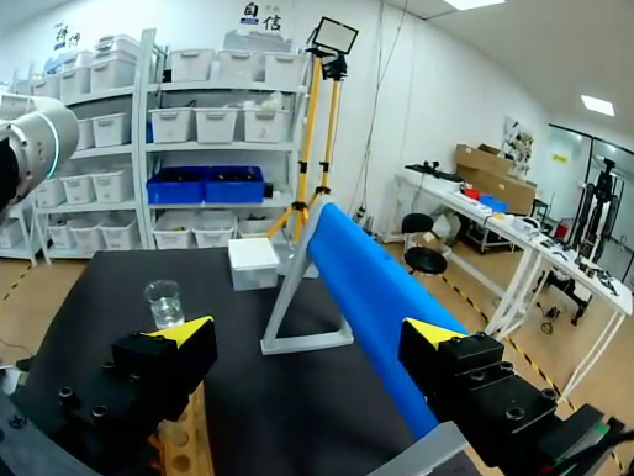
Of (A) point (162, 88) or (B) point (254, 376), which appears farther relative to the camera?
(A) point (162, 88)

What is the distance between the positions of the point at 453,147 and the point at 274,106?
8.004 feet

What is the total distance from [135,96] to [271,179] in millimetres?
1404

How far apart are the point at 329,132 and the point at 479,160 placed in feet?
6.538

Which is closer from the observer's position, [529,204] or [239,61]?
[239,61]

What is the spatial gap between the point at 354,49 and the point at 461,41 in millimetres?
1659

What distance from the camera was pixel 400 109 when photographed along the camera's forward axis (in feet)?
7.875

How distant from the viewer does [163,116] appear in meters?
1.312

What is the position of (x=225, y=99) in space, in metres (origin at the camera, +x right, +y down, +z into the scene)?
(-0.735, -1.113, 1.788)

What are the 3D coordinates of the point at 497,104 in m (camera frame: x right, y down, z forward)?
(2.670, -1.922, 2.753)

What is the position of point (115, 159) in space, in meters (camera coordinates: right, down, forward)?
(-1.773, -0.677, 1.708)

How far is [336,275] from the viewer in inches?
9.96

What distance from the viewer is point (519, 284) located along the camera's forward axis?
213.6 centimetres

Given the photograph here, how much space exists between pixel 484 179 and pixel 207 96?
3.017 meters

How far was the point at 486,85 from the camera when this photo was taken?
2574mm

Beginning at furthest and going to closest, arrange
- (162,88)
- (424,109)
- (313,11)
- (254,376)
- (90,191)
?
(424,109), (313,11), (90,191), (162,88), (254,376)

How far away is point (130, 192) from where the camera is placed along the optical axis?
1.638m

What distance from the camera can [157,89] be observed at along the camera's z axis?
1258mm

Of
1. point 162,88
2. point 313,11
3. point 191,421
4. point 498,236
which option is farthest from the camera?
point 498,236

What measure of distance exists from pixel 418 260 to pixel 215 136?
1.583 metres

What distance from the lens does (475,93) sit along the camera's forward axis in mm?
2577

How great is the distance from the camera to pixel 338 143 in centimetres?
236.3

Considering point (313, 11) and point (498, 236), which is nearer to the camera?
point (313, 11)
